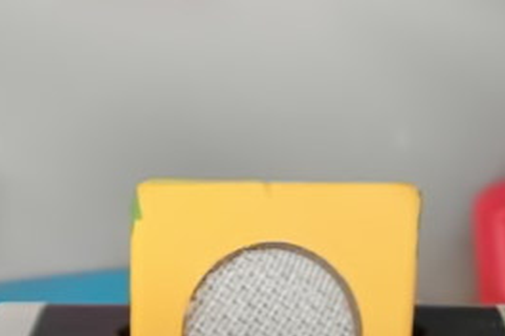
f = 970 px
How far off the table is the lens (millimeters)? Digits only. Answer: 198
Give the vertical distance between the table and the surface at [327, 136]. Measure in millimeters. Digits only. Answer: 0
